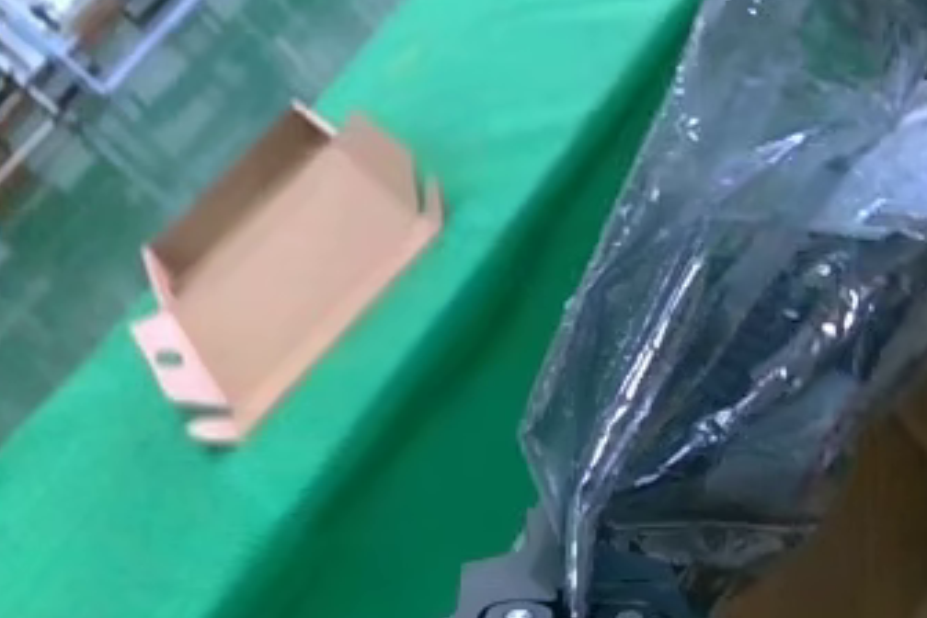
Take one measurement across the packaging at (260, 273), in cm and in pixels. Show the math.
Physical size ≈ 29.4 cm
Endpoints: (159, 382), (387, 138)
Apparent size = √((387 − 159)² + (382 − 138)²) = 334 px
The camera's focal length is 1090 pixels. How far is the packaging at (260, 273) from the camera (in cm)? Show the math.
Depth = focal length × physical size ÷ apparent size = 1090 × 29.4 ÷ 334 = 95.9 cm
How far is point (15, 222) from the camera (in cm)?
569.9
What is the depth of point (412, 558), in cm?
79.2
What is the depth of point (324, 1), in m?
4.962
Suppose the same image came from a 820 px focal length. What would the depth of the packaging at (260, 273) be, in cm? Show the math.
Depth = focal length × physical size ÷ apparent size = 820 × 29.4 ÷ 334 = 72.2 cm
